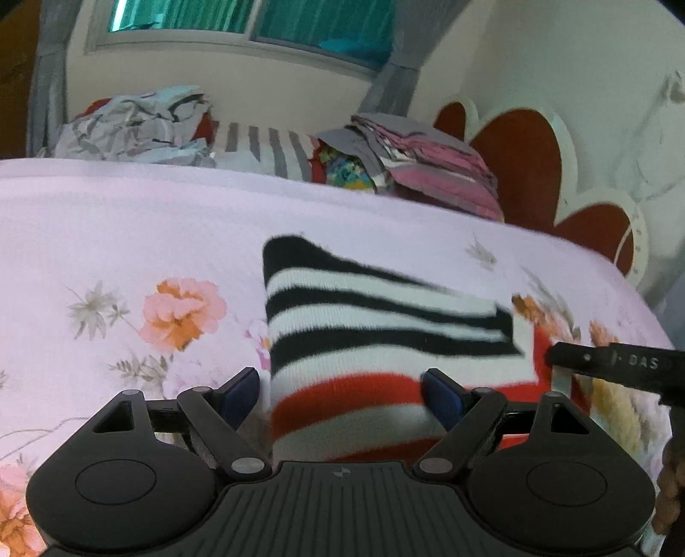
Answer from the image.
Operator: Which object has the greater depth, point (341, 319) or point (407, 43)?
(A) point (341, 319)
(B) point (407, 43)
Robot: B
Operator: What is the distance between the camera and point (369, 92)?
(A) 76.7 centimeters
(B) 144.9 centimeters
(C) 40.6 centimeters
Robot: B
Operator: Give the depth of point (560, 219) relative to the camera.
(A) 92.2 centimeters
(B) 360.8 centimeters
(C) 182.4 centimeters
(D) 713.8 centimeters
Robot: A
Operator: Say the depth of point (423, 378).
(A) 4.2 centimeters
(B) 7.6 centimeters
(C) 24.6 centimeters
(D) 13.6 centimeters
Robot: D
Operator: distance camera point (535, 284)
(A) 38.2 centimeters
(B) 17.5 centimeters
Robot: A
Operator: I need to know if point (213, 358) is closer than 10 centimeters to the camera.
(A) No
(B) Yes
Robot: A
